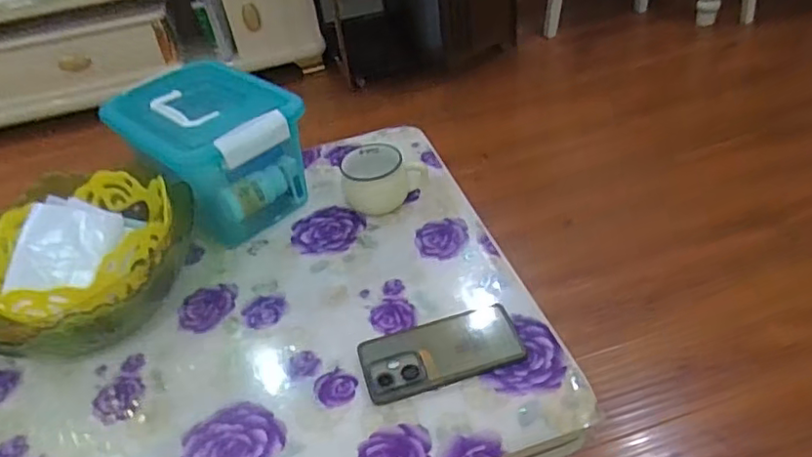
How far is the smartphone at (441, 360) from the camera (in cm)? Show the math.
Edge pixels: (363, 377), (517, 331)
Real size across the view ≈ 16.1 cm
Size in pixels = √((517 - 363)² + (377 - 331)²) = 161 px
Focal length ≈ 620 px
Distance = focal length · real size / size in pixels = 620 · 16.1 / 161 = 62.0 cm
